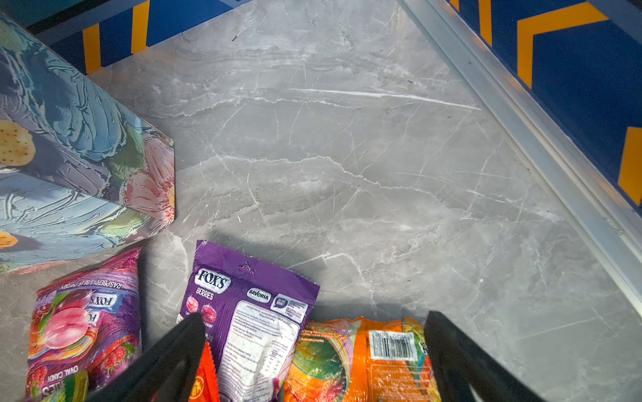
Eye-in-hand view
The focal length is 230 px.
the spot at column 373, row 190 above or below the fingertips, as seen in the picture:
above
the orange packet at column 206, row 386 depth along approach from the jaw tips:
1.2 inches
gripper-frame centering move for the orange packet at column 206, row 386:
left: 3.1 inches, down: 4.3 inches
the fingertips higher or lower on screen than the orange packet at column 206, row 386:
higher
